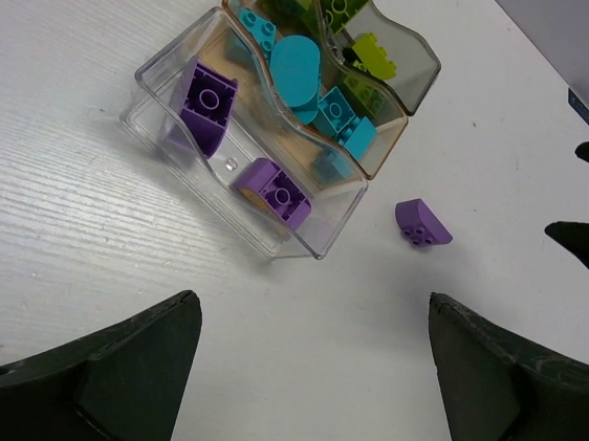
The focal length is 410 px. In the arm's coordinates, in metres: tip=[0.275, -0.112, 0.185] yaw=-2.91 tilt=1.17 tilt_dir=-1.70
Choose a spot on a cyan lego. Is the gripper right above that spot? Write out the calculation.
Cyan lego: at (336, 114)
Where the gripper would land: (159, 309)
Gap right in the picture ≈ 0.132 m
Gap up in the picture ≈ 0.175 m
Picture right, in the arm's axes = (cos(yaw), sin(yaw)) = (cos(-2.91), sin(-2.91)) = (-0.973, -0.230)
Picture up, in the arm's axes = (-sin(yaw), cos(yaw)) = (0.230, -0.973)
Move = gap right × picture right + gap up × picture up = 0.132 × (-0.973, -0.230) + 0.175 × (0.230, -0.973) = (-0.088, -0.201) m
Goal = tip + move = (0.275, -0.112) + (-0.088, -0.201) = (0.187, -0.313) m
Length of the move = √((-0.088)² + (-0.201)²) = 0.219 m
Lined up (within 0.02 m)? 0.219 ≥ 0.02, so no
